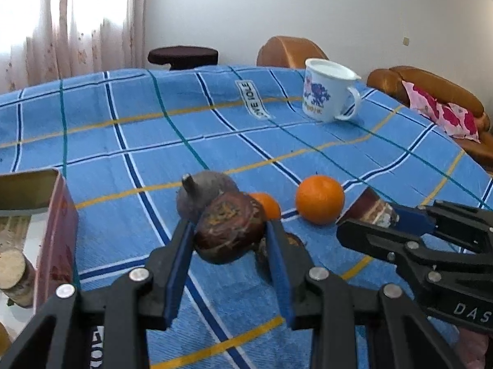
**If the white printed mug were pushed to the left in the image, would it end up nearer the photo's centre?**
yes

**Sliding the white printed mug toward the dark purple-brown fruit at (230,226)? Push it left or right, as the camera sees it?**
left

**If a point cloud filter discards everything nearer than a cutoff distance, which of the orange at (319,194) or the white printed mug could survive while the other is cut?**
the white printed mug

**When packing a bag, which of the white printed mug or the dark purple-brown fruit at (230,226) is the less bulky item to fit in?**
the dark purple-brown fruit

**If this image had been mistakenly mirrored left-to-right, on which side of the orange at (319,194) would the dark purple-brown fruit at (230,226) appear, right or left?**
right

